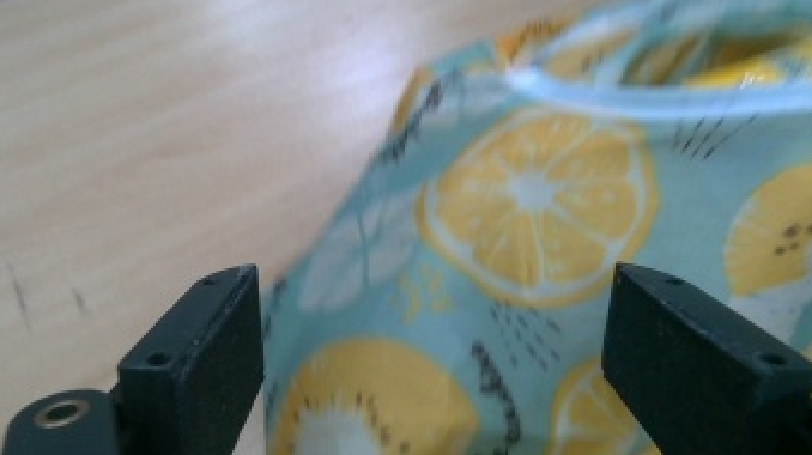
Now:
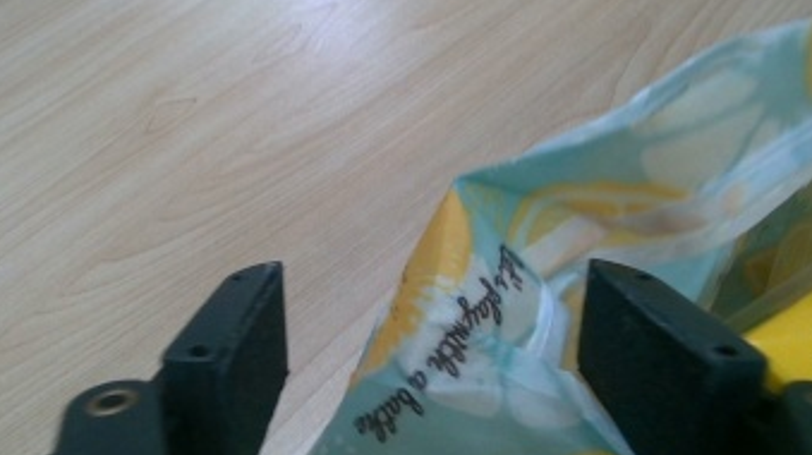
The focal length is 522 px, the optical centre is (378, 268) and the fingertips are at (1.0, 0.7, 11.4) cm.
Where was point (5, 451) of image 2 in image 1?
[46, 282]
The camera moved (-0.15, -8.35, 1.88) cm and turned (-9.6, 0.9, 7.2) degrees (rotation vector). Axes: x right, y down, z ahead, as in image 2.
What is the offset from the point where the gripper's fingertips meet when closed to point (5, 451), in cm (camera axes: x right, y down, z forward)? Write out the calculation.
Same point in image 1: (46, 282)
Lens distortion: small
With the camera's turn undone = (46, 282) rotated by (9.6, -0.9, -7.2) degrees = (32, 237)
Shift in y = 237 - 451 = -214 px
Pixels from centre = 237 - 268 = -31 px
Depth = (focal length * move down - pixels from centre * move ahead) / shift = (522 * (-8.35) - (-31) * 1.88) / (-214) = (-4358.7 - (-58.28)) / (-214) = -4300.42 / (-214) = 20.1 cm
Right of the camera = (x - centre x) * depth / focal length = (5 - 378) * 20.1 / 522 = -14.4 cm
Down from the camera = (y - centre y) * depth / focal length = (451 - 268) * 20.1 / 522 = 7.0 cm
Offset = (right, down, depth) - fingertips = (-14.4, 7.0, 20.1) - (1.0, 0.7, 11.4) = (-15.4, 6.3, 8.7) cm
Would the fingertips close on that exact spot? no
